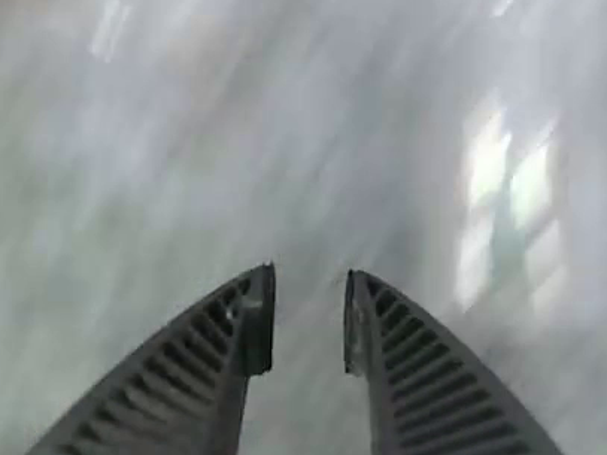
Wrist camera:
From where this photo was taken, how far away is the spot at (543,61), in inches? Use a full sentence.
The range from the camera to the spot at (543,61) is 6.8 in.
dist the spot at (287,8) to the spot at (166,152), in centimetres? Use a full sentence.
The straight-line distance between the spot at (287,8) and the spot at (166,152) is 4.7 cm.
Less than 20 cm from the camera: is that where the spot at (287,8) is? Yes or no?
Yes.
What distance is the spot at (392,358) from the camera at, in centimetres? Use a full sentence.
Along the camera's viewing axis, the spot at (392,358) is 10.8 cm out.
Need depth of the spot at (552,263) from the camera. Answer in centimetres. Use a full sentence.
Relative to the camera, the spot at (552,263) sits at a depth of 16.5 cm.
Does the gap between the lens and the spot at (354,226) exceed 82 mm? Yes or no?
Yes.
